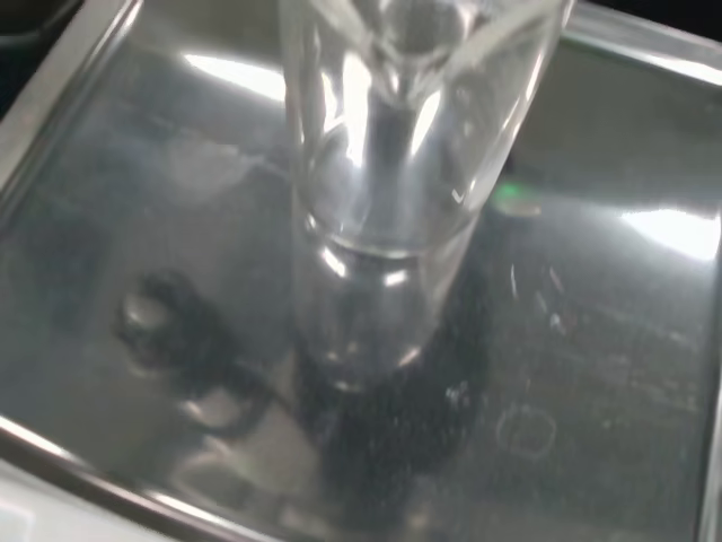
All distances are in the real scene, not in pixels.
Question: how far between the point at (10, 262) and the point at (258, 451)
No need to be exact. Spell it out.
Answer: seventy-four millimetres

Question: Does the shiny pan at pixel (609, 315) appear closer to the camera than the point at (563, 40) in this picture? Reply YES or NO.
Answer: YES

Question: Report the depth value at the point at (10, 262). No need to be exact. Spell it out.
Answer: one hundred sixty-three millimetres

